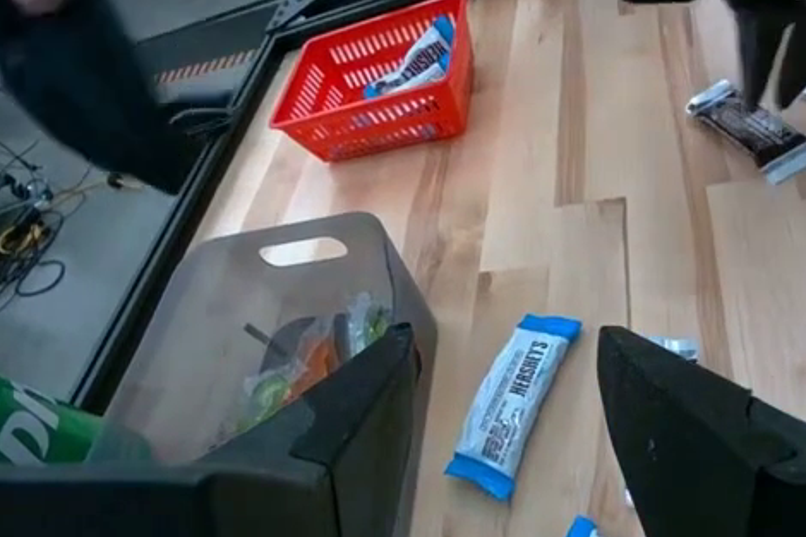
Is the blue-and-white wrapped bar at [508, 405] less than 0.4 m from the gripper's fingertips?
yes

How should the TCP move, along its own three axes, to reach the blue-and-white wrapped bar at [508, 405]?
right 0.013 m; down 0.102 m; forward 0.125 m

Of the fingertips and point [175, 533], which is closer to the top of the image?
the fingertips

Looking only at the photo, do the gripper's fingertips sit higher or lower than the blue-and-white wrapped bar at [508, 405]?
higher

